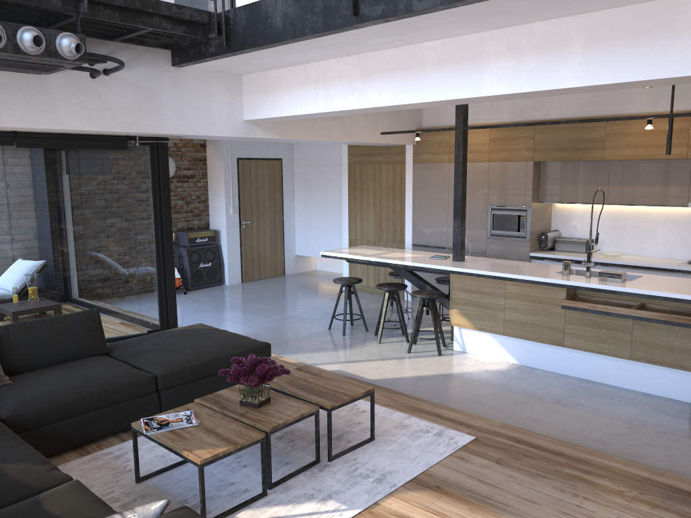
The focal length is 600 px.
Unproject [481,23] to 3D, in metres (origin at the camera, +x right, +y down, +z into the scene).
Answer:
(0.91, -1.64, 4.00)

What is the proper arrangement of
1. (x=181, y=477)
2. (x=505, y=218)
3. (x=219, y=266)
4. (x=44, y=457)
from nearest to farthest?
(x=44, y=457) → (x=181, y=477) → (x=505, y=218) → (x=219, y=266)

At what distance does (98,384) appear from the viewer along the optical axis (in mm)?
3828

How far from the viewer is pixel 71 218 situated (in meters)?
5.77

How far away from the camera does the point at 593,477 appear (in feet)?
10.9

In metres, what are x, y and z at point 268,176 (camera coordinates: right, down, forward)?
(-1.36, -1.61, 10.49)

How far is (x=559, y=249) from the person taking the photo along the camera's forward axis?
24.8 ft

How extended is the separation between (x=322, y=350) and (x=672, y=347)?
330 centimetres

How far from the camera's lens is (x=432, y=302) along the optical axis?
624 centimetres

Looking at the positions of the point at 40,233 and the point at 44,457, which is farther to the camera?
the point at 40,233

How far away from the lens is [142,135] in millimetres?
5835

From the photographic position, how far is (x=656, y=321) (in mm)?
4809

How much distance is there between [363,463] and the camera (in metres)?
3.51

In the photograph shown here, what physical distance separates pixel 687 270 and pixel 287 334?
14.4ft

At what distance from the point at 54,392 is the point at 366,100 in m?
3.24

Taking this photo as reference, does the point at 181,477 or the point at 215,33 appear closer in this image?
the point at 181,477

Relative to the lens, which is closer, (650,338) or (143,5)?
(143,5)

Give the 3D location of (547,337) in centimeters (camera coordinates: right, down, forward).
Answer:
(188, 65, 557)

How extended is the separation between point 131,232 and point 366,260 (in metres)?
2.58

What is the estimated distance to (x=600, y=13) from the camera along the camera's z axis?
3717mm

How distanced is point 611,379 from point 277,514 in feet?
11.7

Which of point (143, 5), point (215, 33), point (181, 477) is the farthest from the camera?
point (215, 33)

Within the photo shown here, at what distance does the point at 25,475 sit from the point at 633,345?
14.9 ft
